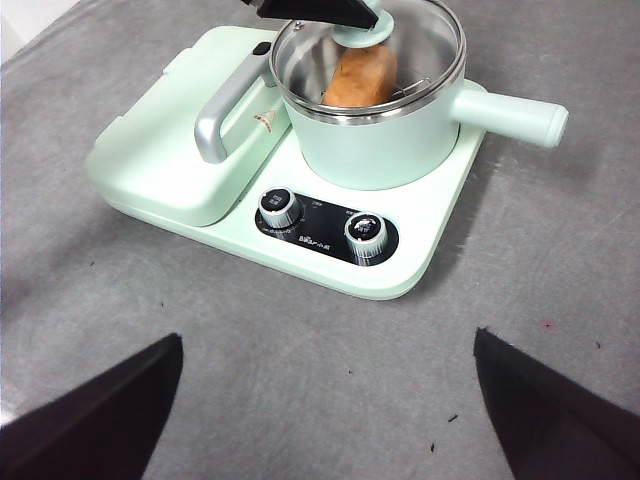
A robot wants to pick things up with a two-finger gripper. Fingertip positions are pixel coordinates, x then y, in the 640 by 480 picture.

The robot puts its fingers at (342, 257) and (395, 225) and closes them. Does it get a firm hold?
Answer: Yes

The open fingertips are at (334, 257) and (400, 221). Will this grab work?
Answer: Yes

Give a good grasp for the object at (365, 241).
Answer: [[334, 243], [400, 230]]

